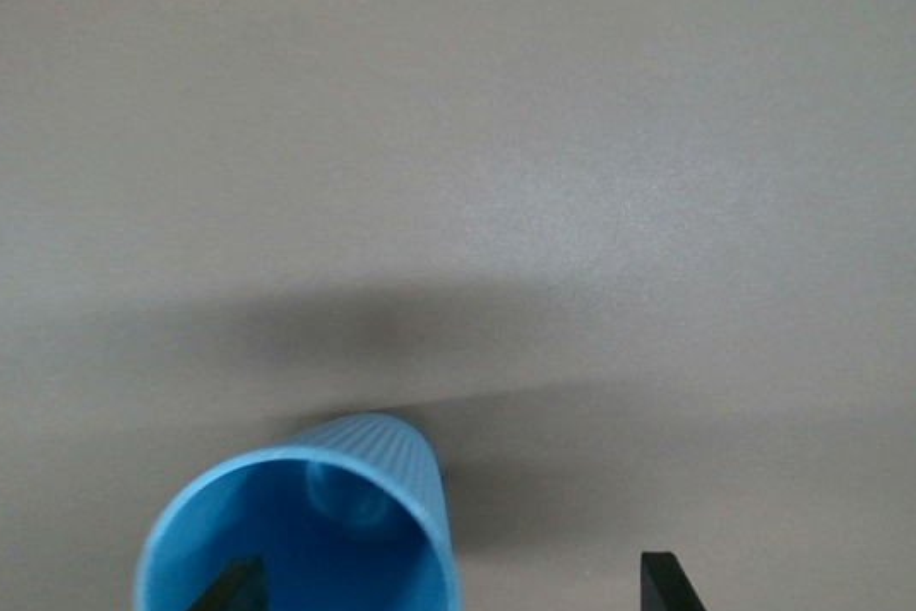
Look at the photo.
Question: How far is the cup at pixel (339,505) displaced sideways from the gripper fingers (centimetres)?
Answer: left 5.3

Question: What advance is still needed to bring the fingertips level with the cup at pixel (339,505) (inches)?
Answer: 4.2

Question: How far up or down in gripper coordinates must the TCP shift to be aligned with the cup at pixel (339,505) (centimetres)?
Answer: down 2.6

